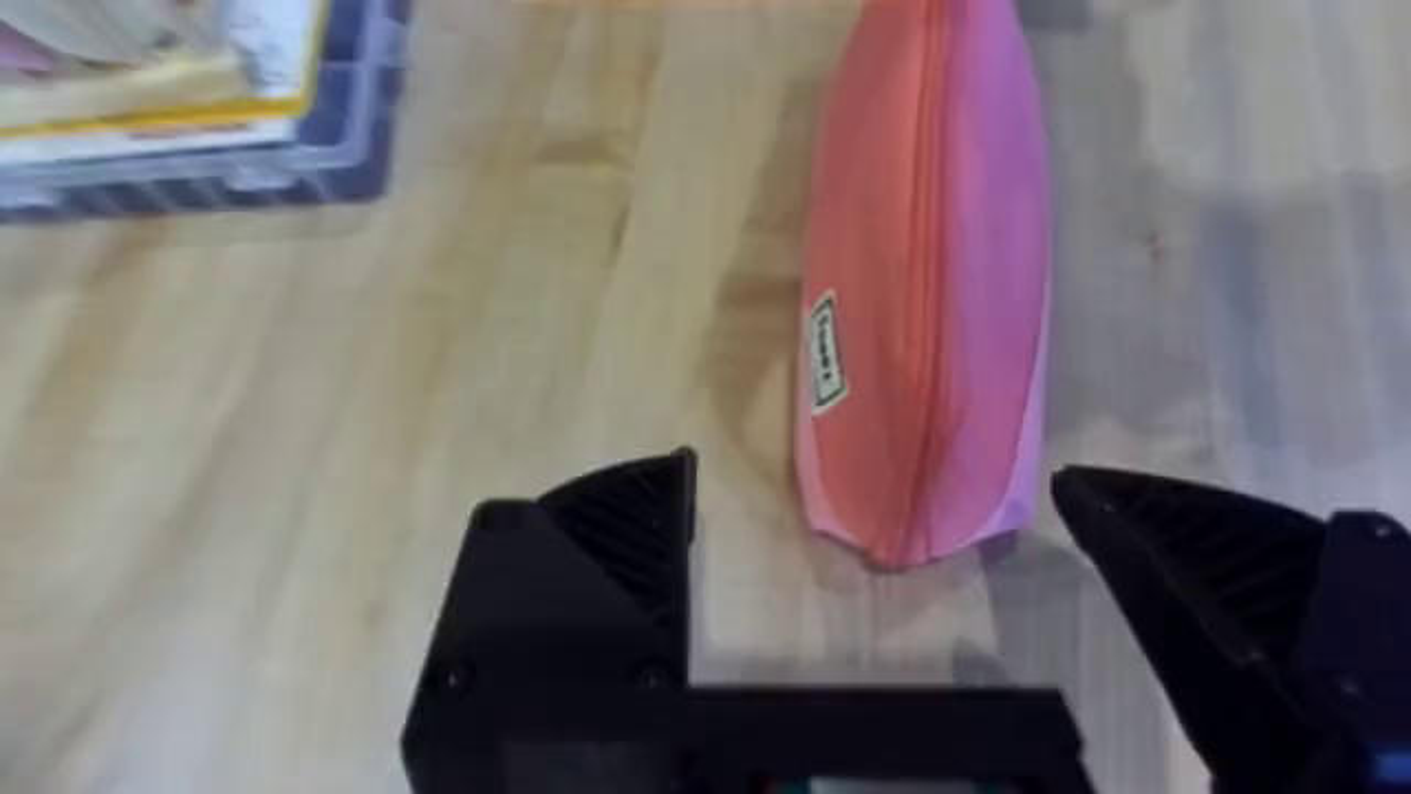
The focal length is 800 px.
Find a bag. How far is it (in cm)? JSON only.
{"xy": [918, 422], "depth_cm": 20.8}
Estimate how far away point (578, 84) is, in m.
0.36
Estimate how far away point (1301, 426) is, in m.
0.28
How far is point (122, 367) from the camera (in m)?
0.34
